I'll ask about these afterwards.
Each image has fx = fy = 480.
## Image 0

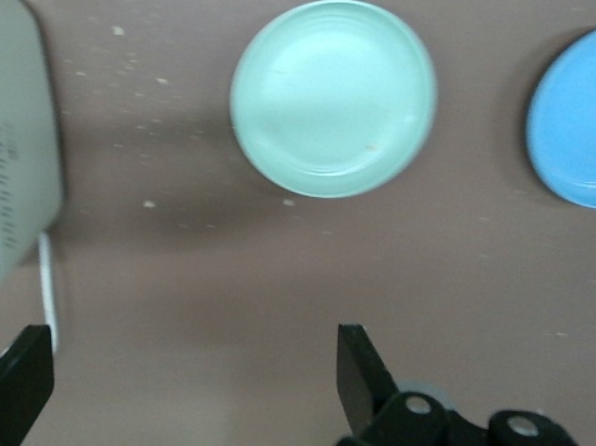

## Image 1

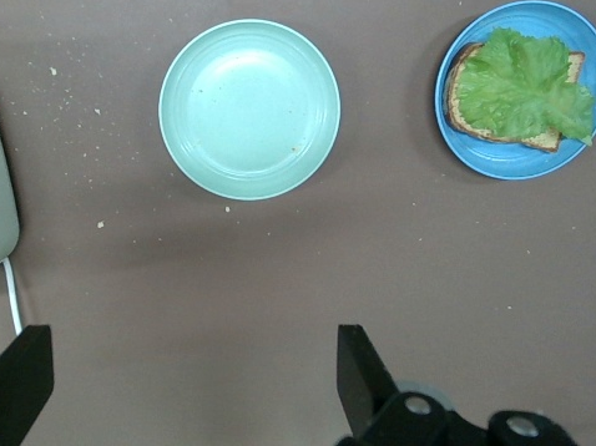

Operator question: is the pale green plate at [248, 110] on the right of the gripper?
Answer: yes
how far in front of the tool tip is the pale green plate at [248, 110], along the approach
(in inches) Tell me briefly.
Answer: The pale green plate at [248, 110] is 15.4 in ahead.
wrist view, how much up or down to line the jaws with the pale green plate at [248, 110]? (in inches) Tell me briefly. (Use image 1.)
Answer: Should be 3.0 in up.
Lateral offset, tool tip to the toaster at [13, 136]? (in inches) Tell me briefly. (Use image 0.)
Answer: Around 6.3 in to the left.
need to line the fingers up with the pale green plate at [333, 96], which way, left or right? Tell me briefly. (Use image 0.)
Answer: Right, that's it.
